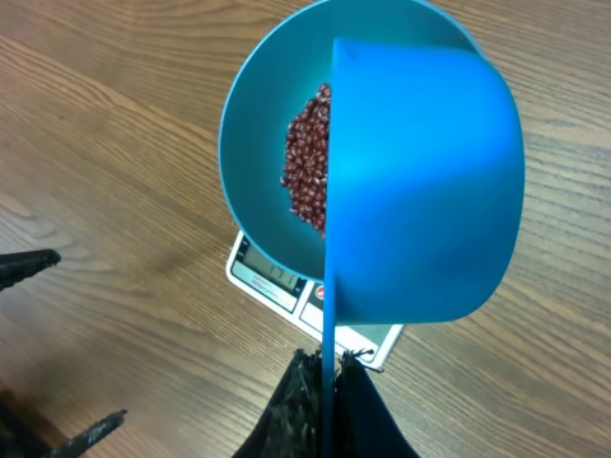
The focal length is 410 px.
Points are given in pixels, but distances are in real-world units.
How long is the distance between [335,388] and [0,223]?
0.548 metres

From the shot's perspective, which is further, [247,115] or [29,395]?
[29,395]

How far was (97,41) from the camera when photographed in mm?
452

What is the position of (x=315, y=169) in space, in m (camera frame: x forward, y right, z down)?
(0.286, 0.007, -0.041)

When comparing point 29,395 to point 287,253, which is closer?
point 287,253

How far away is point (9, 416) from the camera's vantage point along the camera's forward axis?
46.6cm

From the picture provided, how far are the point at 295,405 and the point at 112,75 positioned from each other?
18.19 inches

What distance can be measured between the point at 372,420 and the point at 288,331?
29.6cm

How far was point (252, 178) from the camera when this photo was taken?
0.916 feet

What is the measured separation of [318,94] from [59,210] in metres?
0.330

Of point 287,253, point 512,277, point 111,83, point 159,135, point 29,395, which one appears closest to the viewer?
point 287,253

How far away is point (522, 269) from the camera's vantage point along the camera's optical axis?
0.283m

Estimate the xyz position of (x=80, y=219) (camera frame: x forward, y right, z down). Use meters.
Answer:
(0.450, -0.234, -0.010)

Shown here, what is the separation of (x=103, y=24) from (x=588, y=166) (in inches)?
18.83

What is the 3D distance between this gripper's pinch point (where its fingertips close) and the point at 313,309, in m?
0.233

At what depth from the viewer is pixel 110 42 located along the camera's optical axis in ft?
1.460

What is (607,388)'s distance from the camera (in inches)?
10.20

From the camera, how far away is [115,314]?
0.427 meters

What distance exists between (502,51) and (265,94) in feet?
0.584

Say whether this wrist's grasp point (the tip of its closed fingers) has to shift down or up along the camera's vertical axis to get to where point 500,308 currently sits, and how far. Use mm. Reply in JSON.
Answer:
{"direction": "down", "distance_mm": 23}

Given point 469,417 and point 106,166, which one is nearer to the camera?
point 469,417

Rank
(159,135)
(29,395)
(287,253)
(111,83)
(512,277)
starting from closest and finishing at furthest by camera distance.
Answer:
(287,253)
(512,277)
(159,135)
(111,83)
(29,395)

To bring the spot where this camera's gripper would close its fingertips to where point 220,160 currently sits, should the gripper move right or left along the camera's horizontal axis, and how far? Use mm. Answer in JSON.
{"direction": "left", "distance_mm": 59}

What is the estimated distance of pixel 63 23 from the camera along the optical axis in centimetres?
47.3

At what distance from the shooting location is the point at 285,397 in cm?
7.2

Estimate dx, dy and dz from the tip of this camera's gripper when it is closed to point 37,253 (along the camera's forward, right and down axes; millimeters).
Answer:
(135, -149, -21)

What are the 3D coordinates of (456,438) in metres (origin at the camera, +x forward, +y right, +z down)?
(0.296, 0.112, 0.155)
